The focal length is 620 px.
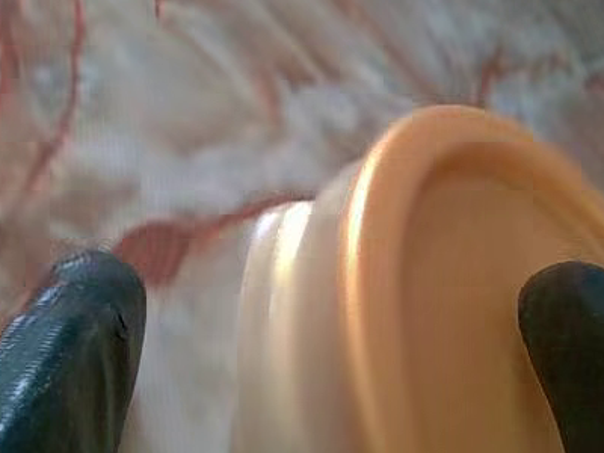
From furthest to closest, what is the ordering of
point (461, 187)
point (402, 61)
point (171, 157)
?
point (402, 61) → point (171, 157) → point (461, 187)

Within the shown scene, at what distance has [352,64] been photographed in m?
0.239

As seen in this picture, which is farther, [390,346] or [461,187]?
[461,187]

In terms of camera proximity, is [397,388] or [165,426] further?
[165,426]

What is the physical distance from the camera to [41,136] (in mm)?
134

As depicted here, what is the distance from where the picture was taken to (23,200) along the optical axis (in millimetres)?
124

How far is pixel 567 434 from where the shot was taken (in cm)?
8.5

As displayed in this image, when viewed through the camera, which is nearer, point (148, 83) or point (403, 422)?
point (403, 422)

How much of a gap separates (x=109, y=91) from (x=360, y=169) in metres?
0.083

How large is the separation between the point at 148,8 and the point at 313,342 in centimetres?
13.1

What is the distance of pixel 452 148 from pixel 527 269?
0.093 ft

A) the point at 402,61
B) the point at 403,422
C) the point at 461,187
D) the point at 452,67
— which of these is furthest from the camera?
the point at 452,67

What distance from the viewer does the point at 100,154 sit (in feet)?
0.464

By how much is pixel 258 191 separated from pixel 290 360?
0.304 ft

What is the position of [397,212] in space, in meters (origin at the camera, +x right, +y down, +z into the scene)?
(0.014, -0.002, 0.094)

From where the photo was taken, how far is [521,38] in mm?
402

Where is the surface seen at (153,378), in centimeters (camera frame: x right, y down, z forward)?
(-3.0, 3.1, 12.1)

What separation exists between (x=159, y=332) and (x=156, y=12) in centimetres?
9.8

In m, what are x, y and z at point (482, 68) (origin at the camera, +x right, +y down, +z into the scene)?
(0.095, -0.083, 0.331)

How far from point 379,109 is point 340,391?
0.176 meters

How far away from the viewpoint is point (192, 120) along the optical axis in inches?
6.56

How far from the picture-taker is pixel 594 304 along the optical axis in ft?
0.273

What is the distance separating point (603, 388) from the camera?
0.077 meters
